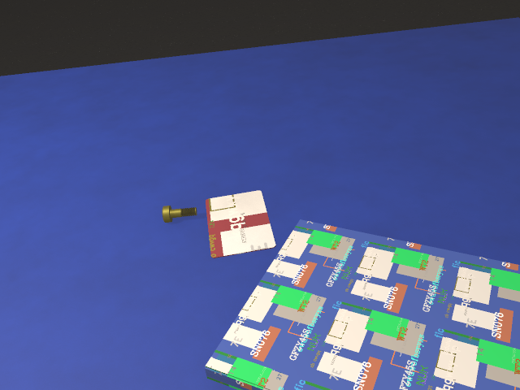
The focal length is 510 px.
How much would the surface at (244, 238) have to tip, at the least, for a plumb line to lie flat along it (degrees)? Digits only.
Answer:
90
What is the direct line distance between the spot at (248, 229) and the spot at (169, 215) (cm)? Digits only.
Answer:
7
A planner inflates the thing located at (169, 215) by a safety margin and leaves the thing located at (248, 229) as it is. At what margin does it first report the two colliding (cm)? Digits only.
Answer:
1
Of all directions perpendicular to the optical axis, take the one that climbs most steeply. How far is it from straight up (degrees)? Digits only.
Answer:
34
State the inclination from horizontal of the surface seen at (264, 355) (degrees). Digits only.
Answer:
0
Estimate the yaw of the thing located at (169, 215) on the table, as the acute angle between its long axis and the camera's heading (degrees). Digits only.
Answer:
88
